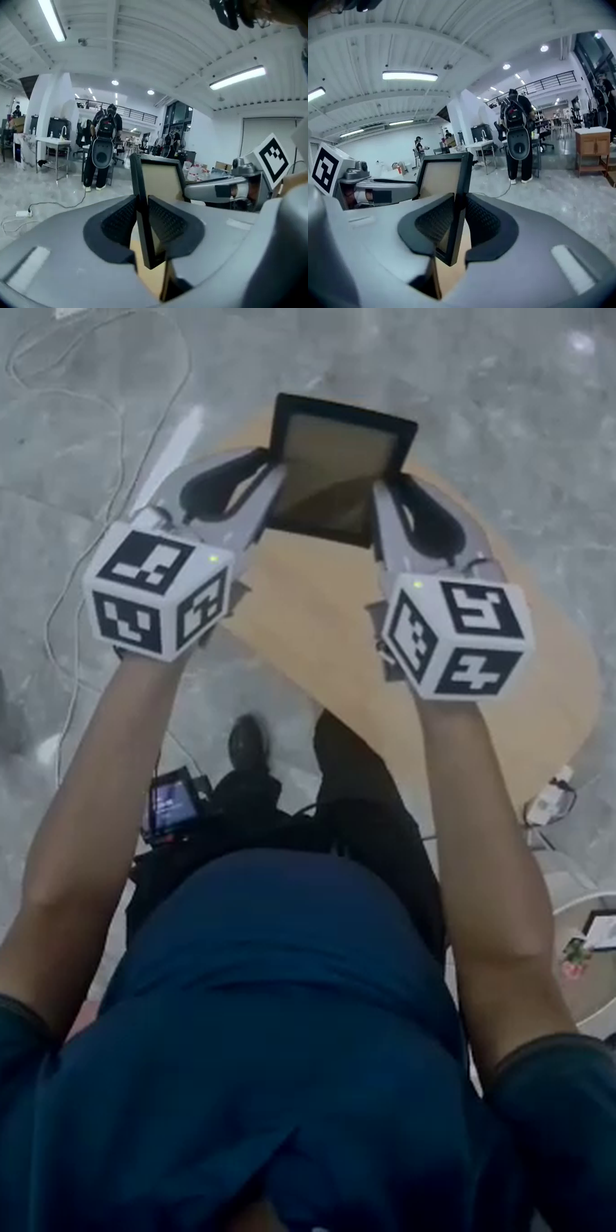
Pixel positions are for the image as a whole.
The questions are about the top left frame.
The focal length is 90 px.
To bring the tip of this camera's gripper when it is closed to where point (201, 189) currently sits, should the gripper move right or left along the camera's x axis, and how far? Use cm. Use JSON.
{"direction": "right", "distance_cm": 8.5}

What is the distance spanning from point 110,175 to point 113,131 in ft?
4.225

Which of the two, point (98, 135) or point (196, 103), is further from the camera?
point (196, 103)

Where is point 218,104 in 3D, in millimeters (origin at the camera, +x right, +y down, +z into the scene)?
(2301, -1710, 2637)

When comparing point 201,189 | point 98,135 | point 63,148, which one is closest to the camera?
point 201,189

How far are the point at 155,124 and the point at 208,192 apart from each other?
17.372ft

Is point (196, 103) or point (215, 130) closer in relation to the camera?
point (196, 103)

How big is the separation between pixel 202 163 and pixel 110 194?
3.523m

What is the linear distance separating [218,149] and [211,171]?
89.5 cm

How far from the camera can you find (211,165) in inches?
126.22

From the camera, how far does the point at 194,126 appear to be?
418.0 centimetres

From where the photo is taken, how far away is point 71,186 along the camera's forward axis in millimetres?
1264

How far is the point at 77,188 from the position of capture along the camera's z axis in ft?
4.272

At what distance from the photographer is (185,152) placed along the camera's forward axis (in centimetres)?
357.0

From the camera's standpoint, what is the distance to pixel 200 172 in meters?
2.904

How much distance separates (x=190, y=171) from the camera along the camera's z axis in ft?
9.747

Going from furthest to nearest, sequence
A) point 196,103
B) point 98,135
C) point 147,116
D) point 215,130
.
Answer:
point 147,116, point 215,130, point 196,103, point 98,135

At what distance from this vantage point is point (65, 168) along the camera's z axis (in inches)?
68.04

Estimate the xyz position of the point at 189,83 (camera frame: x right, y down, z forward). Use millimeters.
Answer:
(935, -1737, 1883)

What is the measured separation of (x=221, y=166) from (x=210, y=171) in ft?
1.415

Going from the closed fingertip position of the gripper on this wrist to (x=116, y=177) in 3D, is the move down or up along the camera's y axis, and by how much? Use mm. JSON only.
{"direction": "down", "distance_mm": 575}

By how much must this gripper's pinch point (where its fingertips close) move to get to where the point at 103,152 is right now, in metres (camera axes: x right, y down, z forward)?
(-0.793, -0.066, 1.202)

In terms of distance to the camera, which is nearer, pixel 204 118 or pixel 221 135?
pixel 221 135

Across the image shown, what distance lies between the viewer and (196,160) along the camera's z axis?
153.23 inches

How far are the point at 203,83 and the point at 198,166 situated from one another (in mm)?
2497

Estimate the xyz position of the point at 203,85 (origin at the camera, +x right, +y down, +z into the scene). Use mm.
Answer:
(1359, -1811, 1970)

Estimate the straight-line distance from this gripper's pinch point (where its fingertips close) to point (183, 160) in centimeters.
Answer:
372.7
